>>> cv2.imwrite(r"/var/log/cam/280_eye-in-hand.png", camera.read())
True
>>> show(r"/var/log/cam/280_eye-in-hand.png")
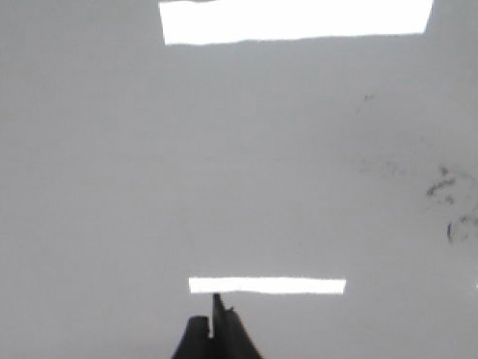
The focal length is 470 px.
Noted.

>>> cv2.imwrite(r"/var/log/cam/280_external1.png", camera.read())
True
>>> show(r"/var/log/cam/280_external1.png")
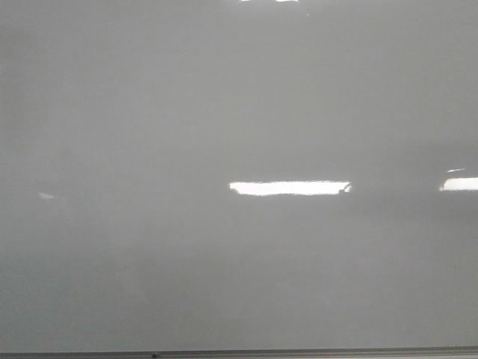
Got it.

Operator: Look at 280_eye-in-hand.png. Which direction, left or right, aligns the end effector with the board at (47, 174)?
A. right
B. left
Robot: B
